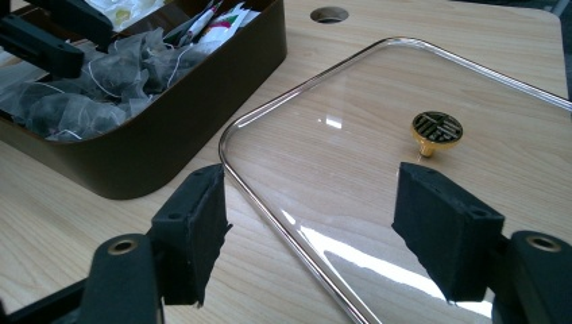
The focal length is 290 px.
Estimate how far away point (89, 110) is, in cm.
19.8
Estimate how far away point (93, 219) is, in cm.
20.7
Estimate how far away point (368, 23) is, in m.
0.358
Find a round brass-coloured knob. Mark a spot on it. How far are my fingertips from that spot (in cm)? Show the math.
Where the fingertips would meet: at (308, 179), depth ≈ 11.2 cm
Round brass-coloured knob: at (436, 128), depth ≈ 19.9 cm
Ahead = object depth − fingertip depth = 19.9 − 11.2 = 8.7 cm
Right of the fingertips ≈ 9.4 cm
Down from the fingertips ≈ -2.9 cm
Total distance = √(ahead² + right² + down²) = √(8.7² + 9.4² + (-2.9)²) = 13.1 cm
